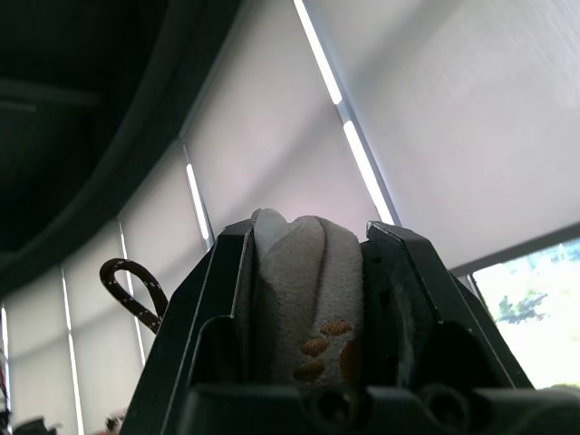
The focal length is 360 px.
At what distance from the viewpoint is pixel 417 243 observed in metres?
0.075

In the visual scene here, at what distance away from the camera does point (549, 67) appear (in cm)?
73.6

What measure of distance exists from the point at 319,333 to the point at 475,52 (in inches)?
38.72

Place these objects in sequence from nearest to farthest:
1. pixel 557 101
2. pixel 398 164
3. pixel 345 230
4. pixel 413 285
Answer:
1. pixel 413 285
2. pixel 345 230
3. pixel 557 101
4. pixel 398 164

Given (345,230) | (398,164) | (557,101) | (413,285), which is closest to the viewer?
(413,285)

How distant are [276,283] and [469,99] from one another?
954 millimetres

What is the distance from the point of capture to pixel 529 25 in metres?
0.760

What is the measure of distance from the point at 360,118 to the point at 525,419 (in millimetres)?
1142

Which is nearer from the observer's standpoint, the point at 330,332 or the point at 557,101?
the point at 330,332

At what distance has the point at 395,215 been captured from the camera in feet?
3.458

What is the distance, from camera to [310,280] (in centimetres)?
7.7

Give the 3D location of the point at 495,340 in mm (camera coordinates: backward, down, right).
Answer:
(-64, 22, 37)

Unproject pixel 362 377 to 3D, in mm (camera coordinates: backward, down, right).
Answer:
(-71, 32, 14)

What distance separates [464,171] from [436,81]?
0.251 m

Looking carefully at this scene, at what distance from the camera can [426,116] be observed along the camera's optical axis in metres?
0.956

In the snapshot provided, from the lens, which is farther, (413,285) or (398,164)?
(398,164)

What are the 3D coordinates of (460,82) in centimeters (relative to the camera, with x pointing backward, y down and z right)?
(-87.7, -33.8, 42.0)

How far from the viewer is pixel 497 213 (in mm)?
846

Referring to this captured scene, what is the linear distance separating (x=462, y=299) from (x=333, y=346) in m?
0.026

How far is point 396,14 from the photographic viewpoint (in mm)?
998

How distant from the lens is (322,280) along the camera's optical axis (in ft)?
0.259

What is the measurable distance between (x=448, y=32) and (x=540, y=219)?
0.512 meters

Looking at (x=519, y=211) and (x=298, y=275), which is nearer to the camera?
(x=298, y=275)
